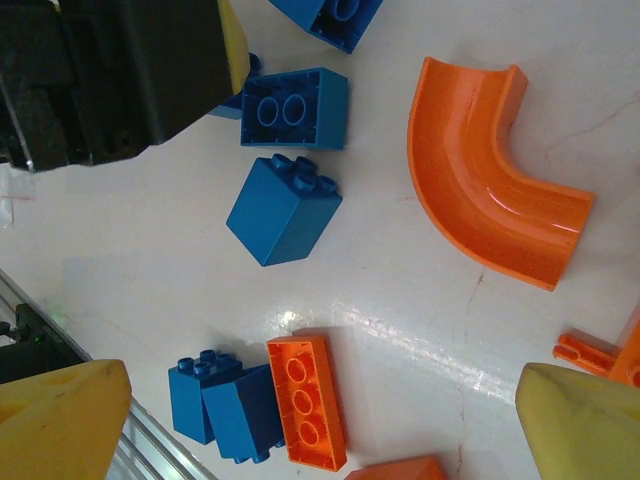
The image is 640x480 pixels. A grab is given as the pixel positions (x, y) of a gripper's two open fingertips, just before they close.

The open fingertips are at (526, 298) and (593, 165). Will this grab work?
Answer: Yes

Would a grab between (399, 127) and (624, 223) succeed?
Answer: Yes

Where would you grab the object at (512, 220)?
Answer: [[462, 278], [536, 39]]

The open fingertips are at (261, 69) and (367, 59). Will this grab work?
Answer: No

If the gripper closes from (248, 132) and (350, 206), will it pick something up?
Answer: Yes

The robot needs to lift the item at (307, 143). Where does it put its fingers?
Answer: [[243, 165], [366, 187]]

